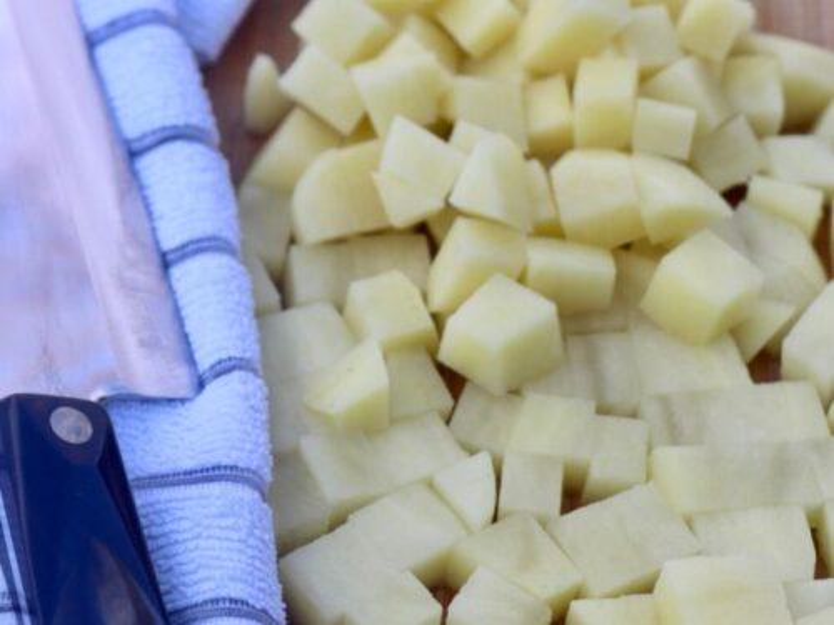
Any idea how wide the diced potato cube at (x=622, y=542) is in centimetres? Just the number. 1.5
